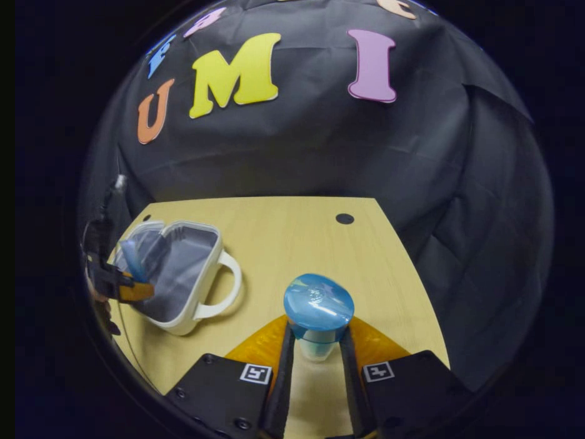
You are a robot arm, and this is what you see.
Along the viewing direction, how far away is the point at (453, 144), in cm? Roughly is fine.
56 cm
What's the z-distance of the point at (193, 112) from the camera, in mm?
582 mm
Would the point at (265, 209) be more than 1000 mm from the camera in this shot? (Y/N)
N
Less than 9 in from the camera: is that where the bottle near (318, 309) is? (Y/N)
Y
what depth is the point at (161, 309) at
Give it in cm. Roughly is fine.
36 cm
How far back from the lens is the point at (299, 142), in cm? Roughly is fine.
63 cm
